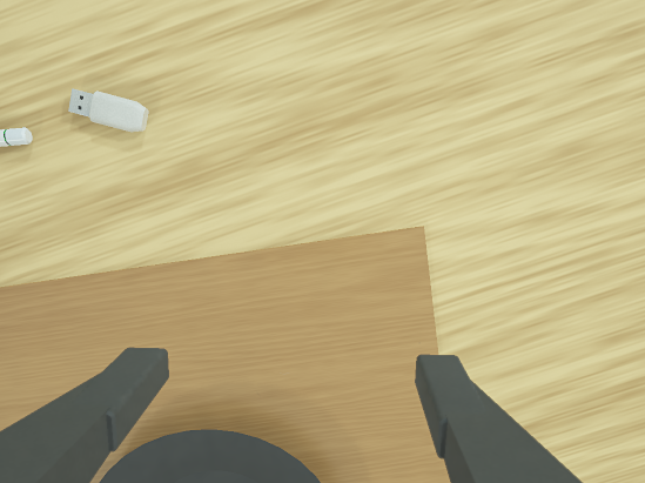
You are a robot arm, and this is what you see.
From fingertips to the plug, what's the distance?
1. 45 centimeters
2. 22 centimeters
3. 11 centimeters
2. 22 centimeters
left or right to line up w/ the spot at pixel (49, 326)?
1. left
2. right
1. left
How much more forward travel do the fingers need to be level with the spot at pixel (49, 326)?
1. 18 centimeters
2. 82 centimeters
3. 49 centimeters
4. 30 centimeters
1. 18 centimeters
Does aligning the hand with the spot at pixel (41, 252) involve moving right?
1. Yes
2. No
2. No
What is the projected distance from the fingertips to the spot at pixel (41, 252) along the approach direction?
1. 38 centimeters
2. 18 centimeters
2. 18 centimeters
